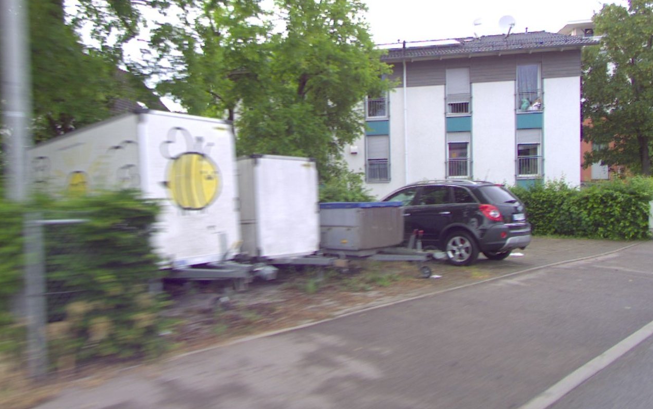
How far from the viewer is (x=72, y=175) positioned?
6.92 meters

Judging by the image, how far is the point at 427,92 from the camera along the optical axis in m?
24.6

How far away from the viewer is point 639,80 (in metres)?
28.2

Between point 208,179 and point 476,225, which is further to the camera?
point 476,225

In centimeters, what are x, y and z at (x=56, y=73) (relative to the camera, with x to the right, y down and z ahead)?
(-454, -211, 815)

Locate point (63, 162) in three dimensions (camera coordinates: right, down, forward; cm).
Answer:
(-382, -59, 707)

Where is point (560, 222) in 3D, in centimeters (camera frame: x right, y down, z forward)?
(810, 61, 1917)

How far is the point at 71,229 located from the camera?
3875 millimetres

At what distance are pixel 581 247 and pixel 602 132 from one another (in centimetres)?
1685

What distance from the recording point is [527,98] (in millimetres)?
24120

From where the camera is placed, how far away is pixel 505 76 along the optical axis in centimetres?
2420

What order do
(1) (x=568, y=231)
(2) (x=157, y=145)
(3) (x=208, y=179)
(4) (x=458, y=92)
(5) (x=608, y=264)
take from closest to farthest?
(2) (x=157, y=145) < (3) (x=208, y=179) < (5) (x=608, y=264) < (1) (x=568, y=231) < (4) (x=458, y=92)

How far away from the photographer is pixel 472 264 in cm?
1063

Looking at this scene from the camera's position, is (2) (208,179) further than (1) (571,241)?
No

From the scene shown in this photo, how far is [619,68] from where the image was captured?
28.0 metres

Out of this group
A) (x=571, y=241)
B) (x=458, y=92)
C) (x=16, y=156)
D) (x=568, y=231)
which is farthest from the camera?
(x=458, y=92)

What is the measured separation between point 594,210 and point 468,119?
7.51m

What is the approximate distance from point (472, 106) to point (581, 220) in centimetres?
924

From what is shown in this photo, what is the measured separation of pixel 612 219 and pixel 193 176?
53.0 feet

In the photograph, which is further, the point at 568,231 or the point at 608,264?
the point at 568,231

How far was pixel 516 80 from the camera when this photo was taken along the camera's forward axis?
952 inches

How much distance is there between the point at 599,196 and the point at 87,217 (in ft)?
60.1

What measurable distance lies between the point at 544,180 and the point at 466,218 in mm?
10524
